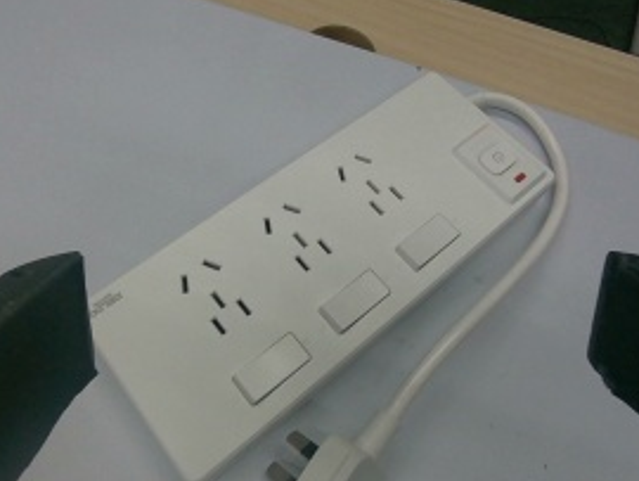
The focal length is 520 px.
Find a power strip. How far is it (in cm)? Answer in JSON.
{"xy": [237, 318], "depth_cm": 20.8}
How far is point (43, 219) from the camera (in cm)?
25.2
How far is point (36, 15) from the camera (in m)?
0.311
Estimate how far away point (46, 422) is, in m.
0.076
